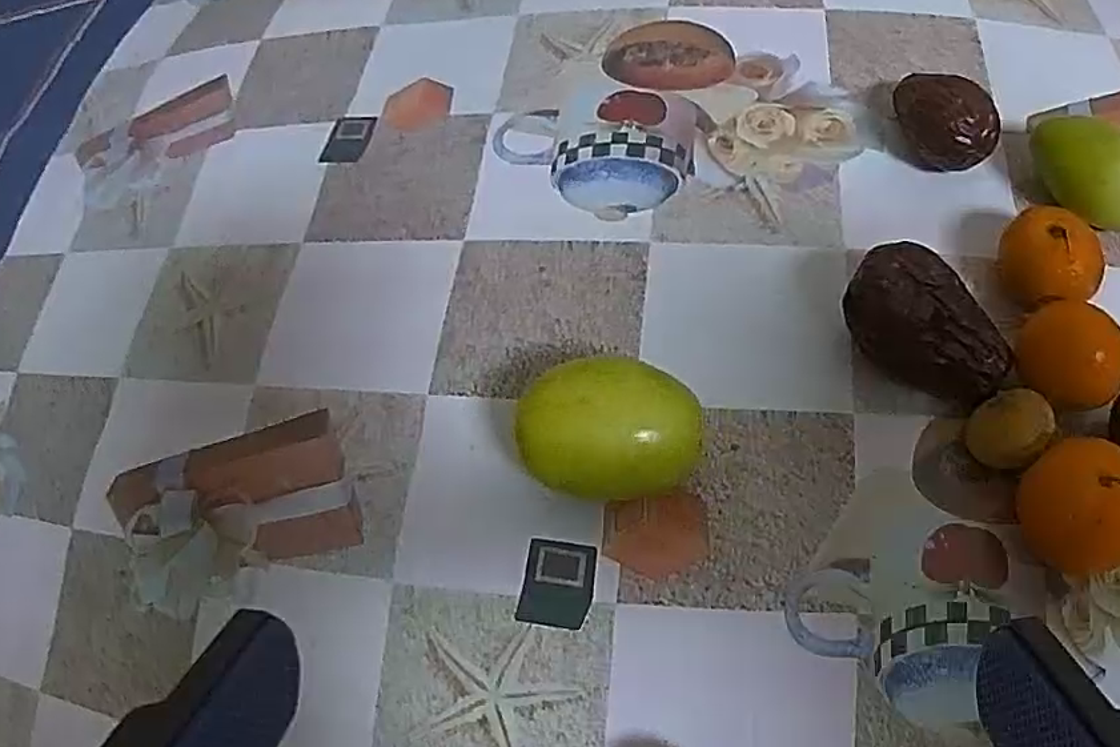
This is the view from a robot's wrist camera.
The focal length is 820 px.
Set the gripper width for the green fruit located at (605, 424): how wide is it?
(A) 5 cm
(B) 3 cm
=> (A) 5 cm
Give me the range from the camera to the green fruit located at (605, 424).
(A) 12 cm
(B) 21 cm
=> (B) 21 cm
